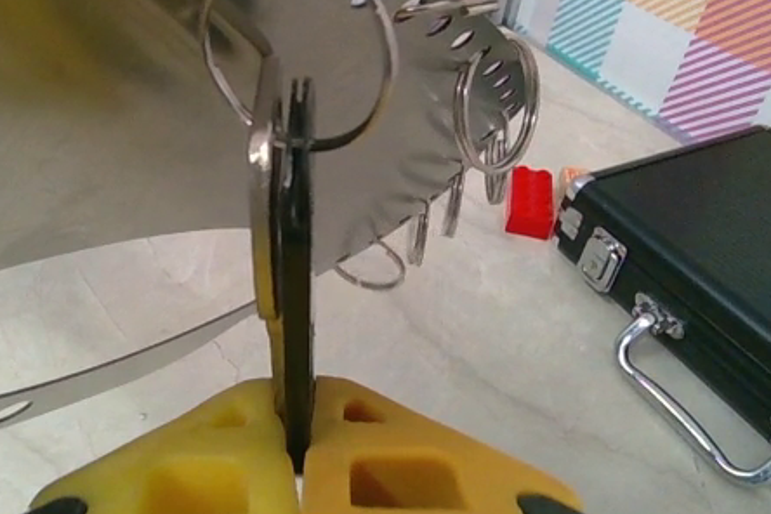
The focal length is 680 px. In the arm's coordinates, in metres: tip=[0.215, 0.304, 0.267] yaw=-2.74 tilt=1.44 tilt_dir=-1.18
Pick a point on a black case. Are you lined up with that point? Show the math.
Black case: at (733, 224)
Spot straight below the gripper: (297, 424)
Error right in the picture ≈ 0.295 m
Error up in the picture ≈ 0.280 m
Picture right, in the arm's axes = (cos(yaw), sin(yaw)) = (cos(-2.74), sin(-2.74)) = (-0.920, -0.391)
Picture up, in the arm's axes = (-sin(yaw), cos(yaw)) = (0.391, -0.920)
Move = error right × picture right + error up × picture up = 0.295 × (-0.920, -0.391) + 0.280 × (0.391, -0.920) = (-0.162, -0.373) m
New position = tip + move = (0.215, 0.304) + (-0.162, -0.373) = (0.053, -0.069) m
Distance to move = √((-0.162)² + (-0.373)²) = 0.407 m
Lined up (within 0.02 m)? 0.407 ≥ 0.02, so no
